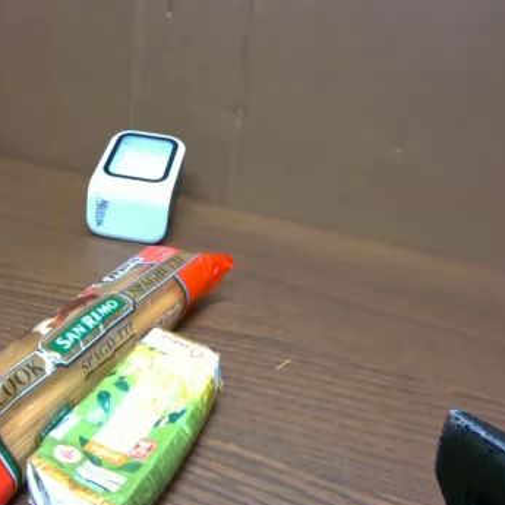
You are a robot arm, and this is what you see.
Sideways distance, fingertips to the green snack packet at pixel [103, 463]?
53 mm left
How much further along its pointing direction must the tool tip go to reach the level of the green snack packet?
106 mm
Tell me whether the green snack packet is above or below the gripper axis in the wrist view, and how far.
124 mm down
